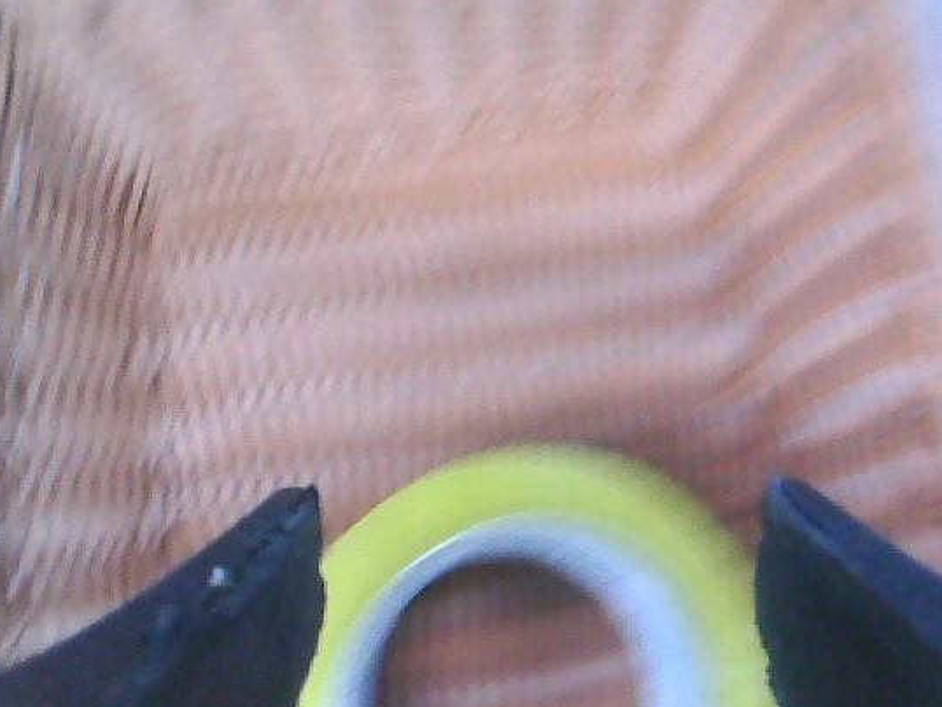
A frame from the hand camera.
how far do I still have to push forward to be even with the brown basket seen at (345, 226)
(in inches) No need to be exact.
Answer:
Approximately 6 in
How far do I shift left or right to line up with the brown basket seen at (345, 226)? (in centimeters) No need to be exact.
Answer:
Left by 5 cm
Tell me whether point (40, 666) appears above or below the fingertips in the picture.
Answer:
Below
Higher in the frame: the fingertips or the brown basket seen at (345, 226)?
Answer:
The brown basket seen at (345, 226)
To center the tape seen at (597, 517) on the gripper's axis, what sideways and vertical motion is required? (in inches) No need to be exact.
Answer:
Right by 1 in, down by 1 in
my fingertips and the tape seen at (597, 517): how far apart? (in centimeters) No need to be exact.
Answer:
Approximately 7 cm
